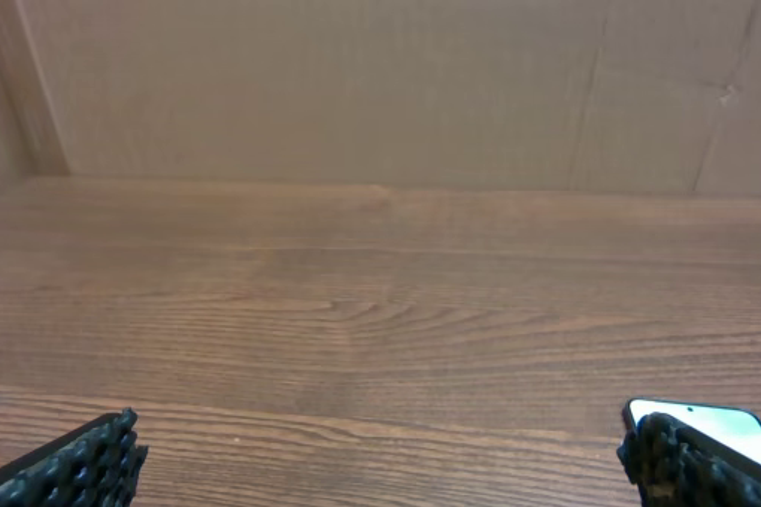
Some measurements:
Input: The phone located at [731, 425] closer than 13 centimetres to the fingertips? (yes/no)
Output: no
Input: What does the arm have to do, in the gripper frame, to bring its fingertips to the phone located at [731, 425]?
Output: right by 21.5 centimetres / down by 13.7 centimetres / forward by 14.5 centimetres
